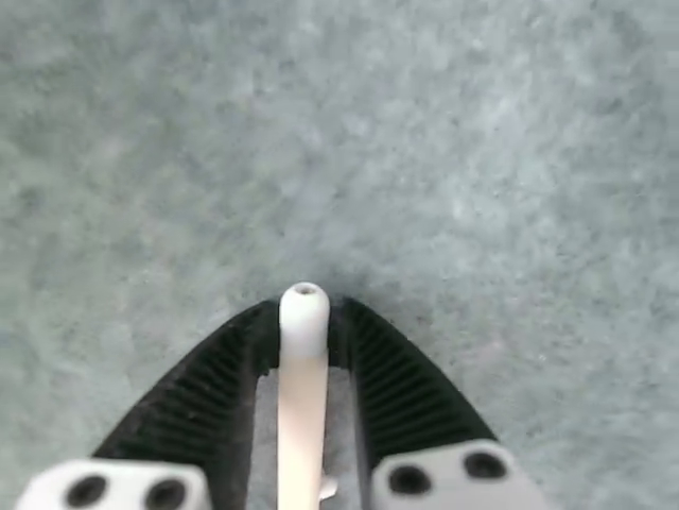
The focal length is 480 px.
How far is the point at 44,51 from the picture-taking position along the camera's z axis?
0.091 m

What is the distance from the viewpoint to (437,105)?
9.7 cm

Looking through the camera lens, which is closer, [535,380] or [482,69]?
[482,69]

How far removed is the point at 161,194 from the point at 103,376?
5.3cm

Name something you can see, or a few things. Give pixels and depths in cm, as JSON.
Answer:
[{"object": "white pen", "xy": [302, 372], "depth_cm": 11.7}]

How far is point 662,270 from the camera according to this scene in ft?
0.371

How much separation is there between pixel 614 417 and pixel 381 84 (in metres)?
0.109

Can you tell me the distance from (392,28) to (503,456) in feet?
0.254

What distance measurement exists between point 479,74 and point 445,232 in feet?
0.109

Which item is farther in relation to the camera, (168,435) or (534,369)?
(534,369)

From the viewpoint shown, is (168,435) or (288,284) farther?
(288,284)

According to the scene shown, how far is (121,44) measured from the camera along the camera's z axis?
0.091m

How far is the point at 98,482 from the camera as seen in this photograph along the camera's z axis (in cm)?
7.2

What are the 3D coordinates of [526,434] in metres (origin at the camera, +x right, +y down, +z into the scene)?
(0.053, 0.051, 0.133)

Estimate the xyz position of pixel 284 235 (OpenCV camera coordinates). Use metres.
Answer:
(-0.011, -0.003, 0.107)

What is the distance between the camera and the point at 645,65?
0.095 meters

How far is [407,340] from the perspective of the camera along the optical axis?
10.8 cm

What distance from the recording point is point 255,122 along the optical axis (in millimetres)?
97
